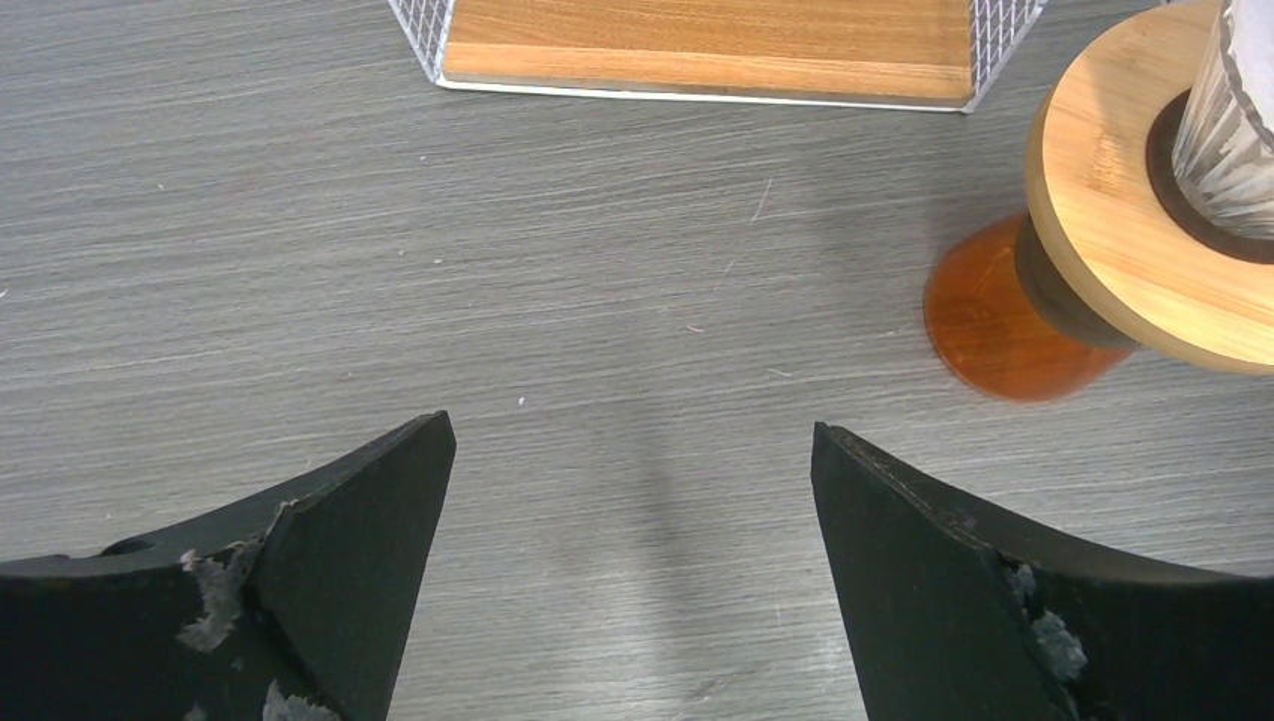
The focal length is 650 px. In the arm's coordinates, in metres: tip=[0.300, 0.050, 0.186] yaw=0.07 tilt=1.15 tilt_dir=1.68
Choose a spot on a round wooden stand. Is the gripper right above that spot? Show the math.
Round wooden stand: pixel (1126, 284)
Where the gripper would land: (665, 491)
Gap right in the image ~ 0.140 m
Gap up in the image ~ 0.048 m
Image right, in the arm's axes = (cos(yaw), sin(yaw)) = (cos(0.07), sin(0.07)) = (0.998, 0.070)
Image up, in the arm's axes = (-sin(yaw), cos(yaw)) = (-0.070, 0.998)
Move = gap right * image right + gap up * image up = 0.140 * (0.998, 0.070) + 0.048 * (-0.070, 0.998) = (0.136, 0.058) m
New position = tip + move = (0.300, 0.050) + (0.136, 0.058) = (0.436, 0.108) m
Length of the move = sqrt(0.136**2 + 0.058**2) = 0.148 m
Lined up (within 0.02 m)? 0.148 >= 0.02, so no
